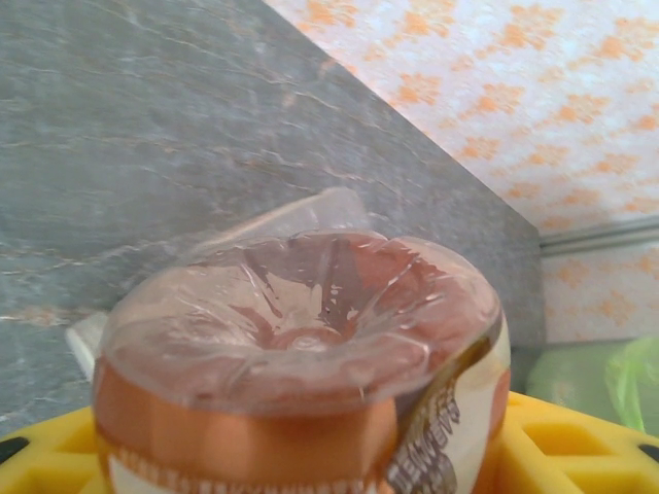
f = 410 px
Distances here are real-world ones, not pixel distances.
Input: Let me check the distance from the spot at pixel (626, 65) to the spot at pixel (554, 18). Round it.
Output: 10 centimetres.
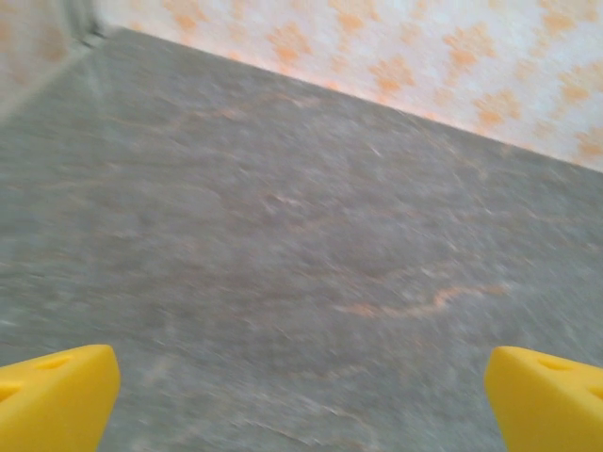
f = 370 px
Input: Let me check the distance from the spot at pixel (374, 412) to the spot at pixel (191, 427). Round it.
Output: 13 centimetres.
